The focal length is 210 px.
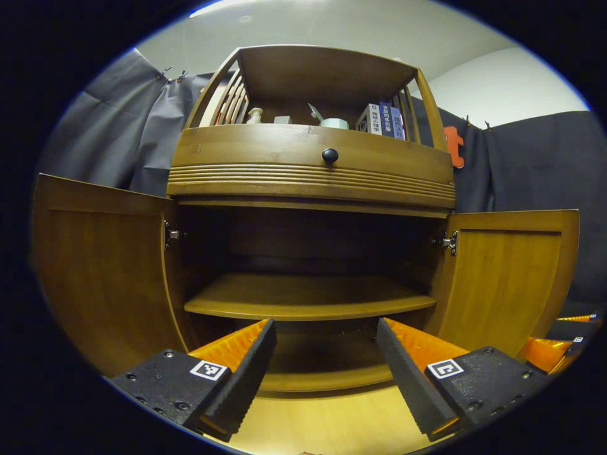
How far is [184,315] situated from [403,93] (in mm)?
1010

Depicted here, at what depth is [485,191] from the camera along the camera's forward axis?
711 mm

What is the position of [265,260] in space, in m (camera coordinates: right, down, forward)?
(-0.122, 0.118, 0.623)

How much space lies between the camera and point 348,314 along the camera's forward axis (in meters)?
0.323

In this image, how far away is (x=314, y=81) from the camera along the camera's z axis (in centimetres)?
56.6

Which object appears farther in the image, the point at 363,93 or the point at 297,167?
the point at 363,93

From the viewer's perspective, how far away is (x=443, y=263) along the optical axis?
32.7 cm

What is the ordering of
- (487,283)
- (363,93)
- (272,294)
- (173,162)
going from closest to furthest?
1. (487,283)
2. (173,162)
3. (272,294)
4. (363,93)

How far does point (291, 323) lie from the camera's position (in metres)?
0.646

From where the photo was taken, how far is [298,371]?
1.415ft

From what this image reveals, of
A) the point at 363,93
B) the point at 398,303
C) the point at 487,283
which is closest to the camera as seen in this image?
the point at 487,283

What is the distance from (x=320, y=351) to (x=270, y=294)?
326 millimetres

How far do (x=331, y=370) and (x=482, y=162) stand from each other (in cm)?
128.3

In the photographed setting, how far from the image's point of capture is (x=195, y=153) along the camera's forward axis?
293 millimetres

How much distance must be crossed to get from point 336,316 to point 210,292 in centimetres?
28.5

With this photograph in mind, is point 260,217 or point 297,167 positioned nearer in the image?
point 297,167

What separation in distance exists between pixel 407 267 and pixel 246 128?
51.8 centimetres

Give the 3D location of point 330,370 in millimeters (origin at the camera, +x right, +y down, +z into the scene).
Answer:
(61, 456, 433)

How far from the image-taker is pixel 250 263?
62.0cm

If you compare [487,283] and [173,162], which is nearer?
[487,283]

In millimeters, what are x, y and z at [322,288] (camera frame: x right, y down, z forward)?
(43, 168, 469)

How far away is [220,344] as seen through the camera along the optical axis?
0.328 feet

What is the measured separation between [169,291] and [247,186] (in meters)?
0.251
